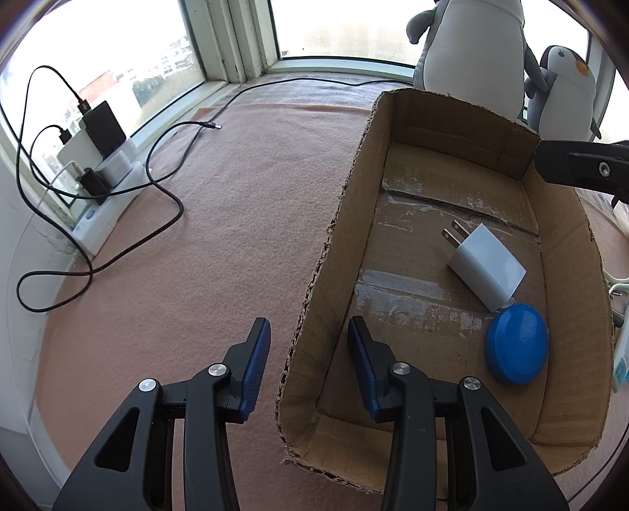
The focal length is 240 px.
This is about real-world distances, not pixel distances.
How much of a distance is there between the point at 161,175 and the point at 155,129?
0.126 metres

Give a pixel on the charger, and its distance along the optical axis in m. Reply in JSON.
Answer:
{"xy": [488, 267], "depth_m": 0.115}

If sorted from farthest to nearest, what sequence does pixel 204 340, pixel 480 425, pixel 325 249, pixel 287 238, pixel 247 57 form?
pixel 247 57, pixel 287 238, pixel 204 340, pixel 325 249, pixel 480 425

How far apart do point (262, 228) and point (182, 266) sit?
0.229 feet

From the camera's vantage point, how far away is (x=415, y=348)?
0.394ft

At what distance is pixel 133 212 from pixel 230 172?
0.121m

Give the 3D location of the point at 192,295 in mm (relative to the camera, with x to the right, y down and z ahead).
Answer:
(-83, 24, 157)

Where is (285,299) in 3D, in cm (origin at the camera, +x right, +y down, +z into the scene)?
(-1.5, 2.3, 14.9)

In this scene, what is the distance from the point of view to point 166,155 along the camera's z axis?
0.860ft

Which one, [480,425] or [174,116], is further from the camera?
[174,116]

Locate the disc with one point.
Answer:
[516, 344]

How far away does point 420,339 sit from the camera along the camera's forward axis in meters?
0.122

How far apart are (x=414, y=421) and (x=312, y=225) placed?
144 mm

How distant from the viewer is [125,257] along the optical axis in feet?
0.600

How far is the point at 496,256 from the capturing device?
0.118 meters

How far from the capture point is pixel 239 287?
157 millimetres

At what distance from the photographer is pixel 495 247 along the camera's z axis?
0.120 metres

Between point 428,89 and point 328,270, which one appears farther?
point 428,89

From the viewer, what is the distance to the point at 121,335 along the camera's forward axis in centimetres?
14.4
